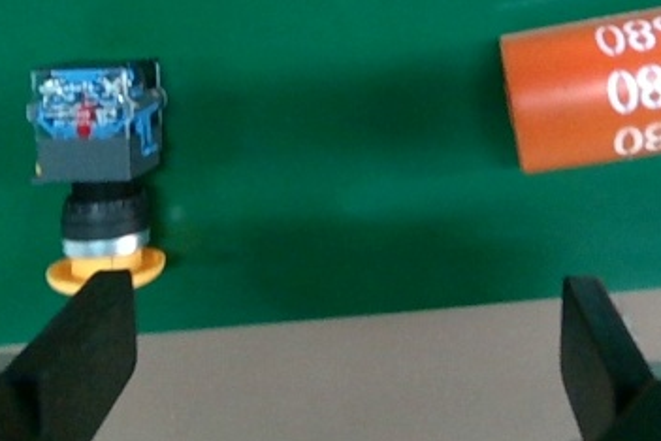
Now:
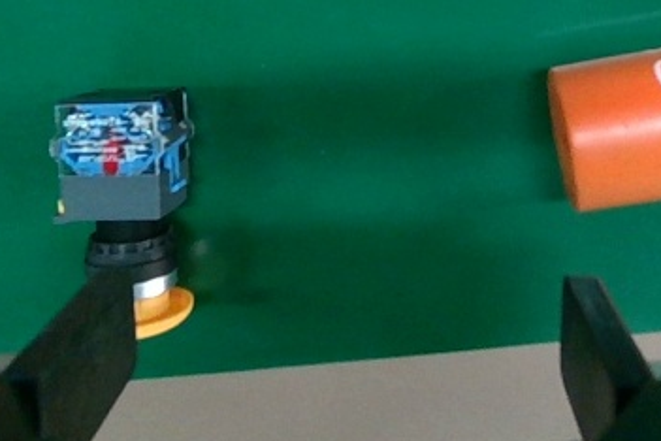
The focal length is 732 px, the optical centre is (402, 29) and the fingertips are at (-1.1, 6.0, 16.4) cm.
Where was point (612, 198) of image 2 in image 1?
[556, 160]
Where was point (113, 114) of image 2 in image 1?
[86, 80]
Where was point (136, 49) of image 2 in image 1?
[119, 20]
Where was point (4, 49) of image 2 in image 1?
out of view
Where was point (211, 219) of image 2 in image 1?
[184, 185]
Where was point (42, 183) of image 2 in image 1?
[22, 148]
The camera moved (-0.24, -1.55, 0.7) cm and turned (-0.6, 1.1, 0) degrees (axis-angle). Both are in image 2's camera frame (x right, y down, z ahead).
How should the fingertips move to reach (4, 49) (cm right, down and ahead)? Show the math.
Same point in image 1: out of view, so can't triangulate
Depth by eye ≈ 24.7 cm
Right of the camera = (x − centre x) × depth ÷ focal length = (4 − 402) × 24.7 ÷ 732 = -13.4 cm
Down from the camera = (y − centre y) × depth ÷ focal length = (49 − 29) × 24.7 ÷ 732 = 0.7 cm
Offset = (right, down, depth) − fingertips = (-13.4, 0.7, 24.7) − (-1.1, 6.0, 16.4) = (-12.3, -5.3, 8.3) cm
If I closed now, would that point be between the fingertips? no
